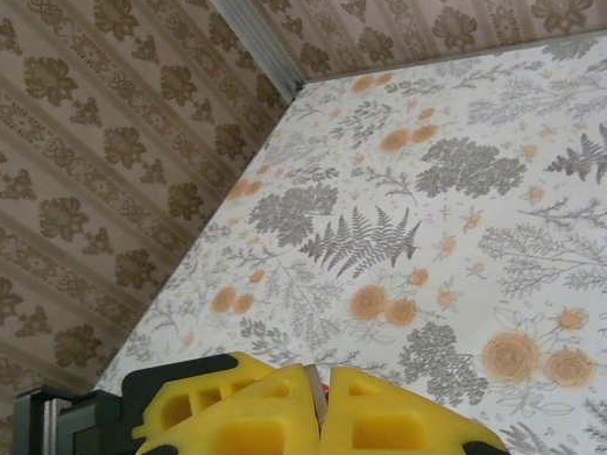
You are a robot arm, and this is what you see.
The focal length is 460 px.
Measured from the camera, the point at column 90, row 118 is 672 millimeters away.
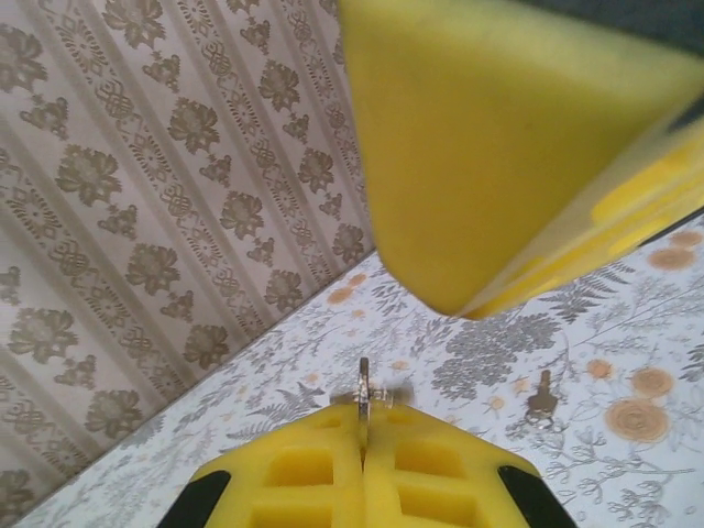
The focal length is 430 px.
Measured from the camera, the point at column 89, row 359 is 532 millimeters away.
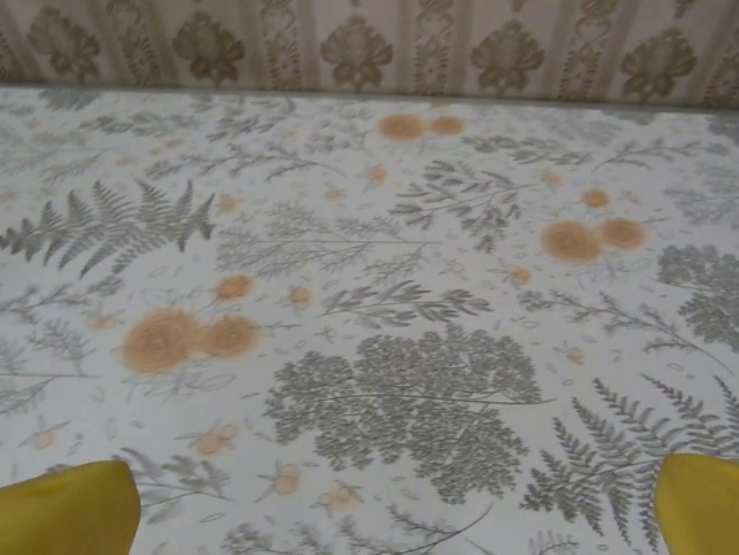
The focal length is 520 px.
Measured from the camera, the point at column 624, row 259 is 358 millimeters away.
